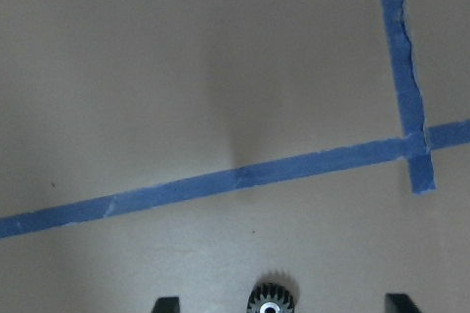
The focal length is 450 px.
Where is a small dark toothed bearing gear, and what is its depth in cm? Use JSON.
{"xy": [270, 303], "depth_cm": 21.0}
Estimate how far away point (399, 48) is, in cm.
18.6
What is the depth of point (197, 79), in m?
0.20
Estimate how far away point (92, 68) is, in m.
0.20
